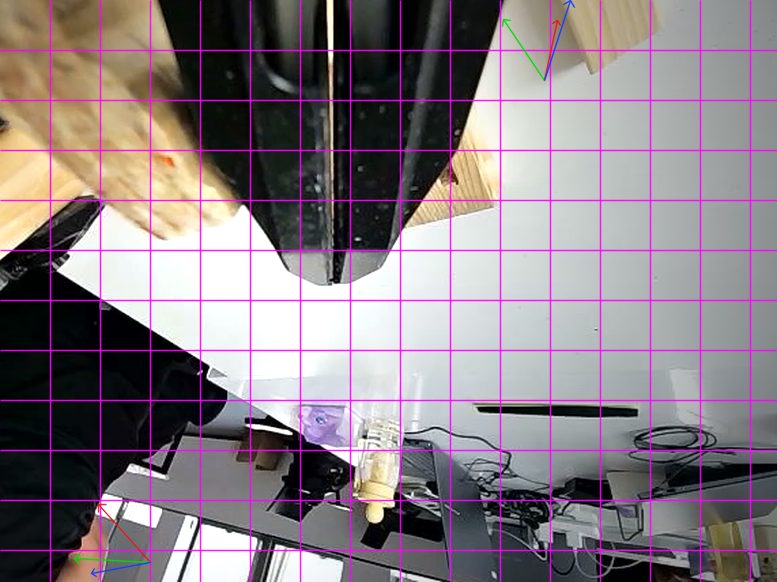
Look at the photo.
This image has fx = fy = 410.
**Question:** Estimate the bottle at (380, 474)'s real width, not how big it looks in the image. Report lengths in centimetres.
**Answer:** 9cm

